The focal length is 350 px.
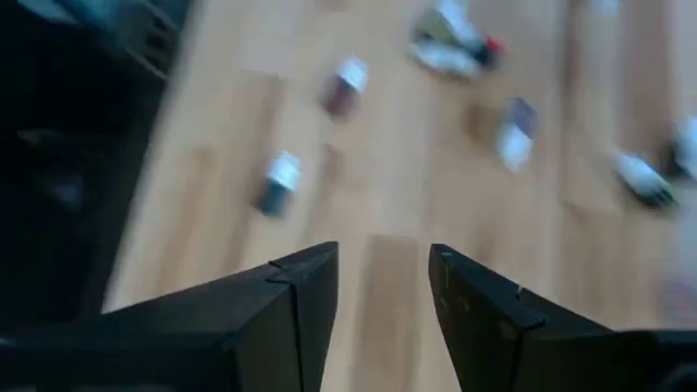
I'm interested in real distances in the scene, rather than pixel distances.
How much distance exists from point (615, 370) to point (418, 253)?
212 millimetres

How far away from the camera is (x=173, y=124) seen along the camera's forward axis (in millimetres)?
284

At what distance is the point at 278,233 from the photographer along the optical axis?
0.259 meters

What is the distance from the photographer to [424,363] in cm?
23.4

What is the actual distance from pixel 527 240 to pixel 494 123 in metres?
0.090

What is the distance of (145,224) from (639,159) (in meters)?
0.370

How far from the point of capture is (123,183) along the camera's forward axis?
0.274m

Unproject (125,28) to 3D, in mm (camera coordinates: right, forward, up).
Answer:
(-162, 246, 119)

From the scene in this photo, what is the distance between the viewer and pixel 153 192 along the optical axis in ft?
0.891

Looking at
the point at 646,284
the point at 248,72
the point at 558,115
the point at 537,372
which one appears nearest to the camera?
the point at 537,372

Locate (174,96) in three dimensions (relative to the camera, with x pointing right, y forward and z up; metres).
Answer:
(-0.150, 0.290, 0.084)

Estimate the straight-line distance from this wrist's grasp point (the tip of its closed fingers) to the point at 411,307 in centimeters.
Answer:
14.7

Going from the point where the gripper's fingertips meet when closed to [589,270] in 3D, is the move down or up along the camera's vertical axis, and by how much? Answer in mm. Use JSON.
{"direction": "down", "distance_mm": 31}

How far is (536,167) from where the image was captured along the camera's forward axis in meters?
0.261

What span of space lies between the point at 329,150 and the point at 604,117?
0.211m

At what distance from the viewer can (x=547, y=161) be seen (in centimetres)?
26.2

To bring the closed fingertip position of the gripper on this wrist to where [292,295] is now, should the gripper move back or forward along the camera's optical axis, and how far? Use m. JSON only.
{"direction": "back", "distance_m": 0.043}

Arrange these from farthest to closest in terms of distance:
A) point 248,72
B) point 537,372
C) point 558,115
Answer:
point 248,72 > point 558,115 > point 537,372

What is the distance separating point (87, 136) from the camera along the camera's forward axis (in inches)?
11.10

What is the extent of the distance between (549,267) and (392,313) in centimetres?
11.3

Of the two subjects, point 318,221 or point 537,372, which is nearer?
point 537,372

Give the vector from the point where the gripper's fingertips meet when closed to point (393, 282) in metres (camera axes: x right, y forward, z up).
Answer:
(0.015, 0.138, -0.040)

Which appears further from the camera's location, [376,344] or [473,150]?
[473,150]

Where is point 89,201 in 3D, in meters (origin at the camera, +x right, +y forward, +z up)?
(-0.206, 0.271, -0.003)

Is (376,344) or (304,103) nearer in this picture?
(376,344)

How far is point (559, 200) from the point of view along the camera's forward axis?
254 millimetres

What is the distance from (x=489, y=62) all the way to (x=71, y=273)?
1.164 ft
